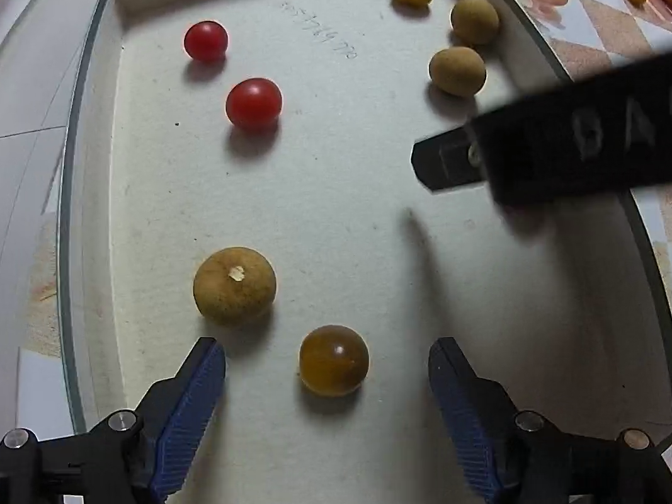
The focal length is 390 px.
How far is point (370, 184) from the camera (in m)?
0.151
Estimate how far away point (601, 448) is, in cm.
6.1
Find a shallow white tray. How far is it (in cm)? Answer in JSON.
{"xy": [90, 128], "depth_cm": 14.1}
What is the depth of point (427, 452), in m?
0.121
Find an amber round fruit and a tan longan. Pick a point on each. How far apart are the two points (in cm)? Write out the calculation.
Amber round fruit: pixel (334, 361), depth ≈ 11.3 cm
Tan longan: pixel (235, 285), depth ≈ 11.4 cm
Difference across the image ≈ 3.7 cm
Depth difference = 11.4 − 11.3 = 0.1 cm
Distance = √(difference across the image² + depth difference²) = √(3.7² + 0.1²) = 3.7 cm
